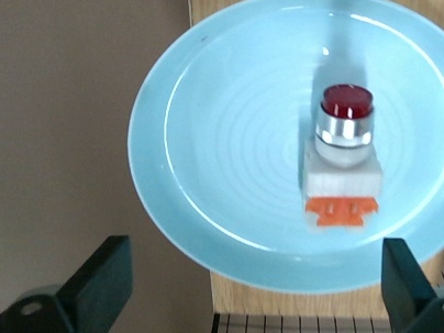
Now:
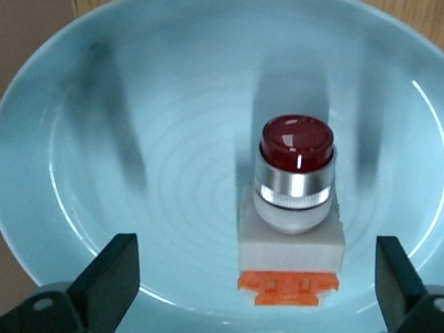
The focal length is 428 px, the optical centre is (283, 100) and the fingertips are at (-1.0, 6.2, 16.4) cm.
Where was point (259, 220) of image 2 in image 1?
[320, 159]
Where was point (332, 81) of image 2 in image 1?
[370, 60]
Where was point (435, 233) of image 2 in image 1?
out of view
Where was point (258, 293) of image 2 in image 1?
[319, 216]
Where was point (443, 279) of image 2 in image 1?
out of view
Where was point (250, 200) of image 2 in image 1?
[312, 146]
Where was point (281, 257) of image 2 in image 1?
[337, 186]
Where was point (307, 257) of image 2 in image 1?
[355, 185]
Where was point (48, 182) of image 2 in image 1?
[162, 142]
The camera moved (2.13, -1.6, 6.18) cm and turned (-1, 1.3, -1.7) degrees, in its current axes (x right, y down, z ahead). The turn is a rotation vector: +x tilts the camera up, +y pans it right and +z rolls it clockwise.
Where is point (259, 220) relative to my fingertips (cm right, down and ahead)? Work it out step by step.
Match in image 1: (320, 159)
Lens distortion: small
With the camera's turn undone = (320, 159) rotated by (1, -1.3, 1.7) degrees = (309, 152)
Parallax in y = 152 - 220 = -68 px
Pixels from centre = 152 - 100 = 52 px
Depth = (focal length · move down - pixels from centre · move ahead) / parallax = (428 · (-1.6) - 52 · 6.18) / (-68) = (-684.8 - 321.36) / (-68) = -1006.16 / (-68) = 14.8 cm
Right of the camera = (x - centre x) · depth / focal length = (259 - 283) · 14.8 / 428 = -0.8 cm
Down from the camera = (y - centre y) · depth / focal length = (220 - 100) · 14.8 / 428 = 4.1 cm
Offset = (right, down, depth) - fingertips = (-0.8, 4.1, 14.8) - (-1.0, 6.2, 16.4) = (0.2, -2.1, -1.6) cm
Would the fingertips close on that exact spot? no
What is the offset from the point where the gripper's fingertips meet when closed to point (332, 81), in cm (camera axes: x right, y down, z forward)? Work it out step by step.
Match in image 1: (370, 60)
Lens distortion: small
With the camera's turn undone = (370, 60) rotated by (1, -1.3, 1.7) degrees = (361, 55)
Parallax in x = 361 - 332 = 29 px
Pixels from centre = 361 - 283 = 78 px
Depth = (focal length · move right - pixels from centre · move ahead) / parallax = (428 · 2.13 - 78 · 6.18) / 29 = (911.64 - 482.04) / 29 = 429.6 / 29 = 14.8 cm
Right of the camera = (x - centre x) · depth / focal length = (332 - 283) · 14.8 / 428 = 1.7 cm
Down from the camera = (y - centre y) · depth / focal length = (81 - 100) · 14.8 / 428 = -0.7 cm
Offset = (right, down, depth) - fingertips = (1.7, -0.7, 14.8) - (-1.0, 6.2, 16.4) = (2.7, -6.9, -1.6) cm
Would the fingertips close on that exact spot? no
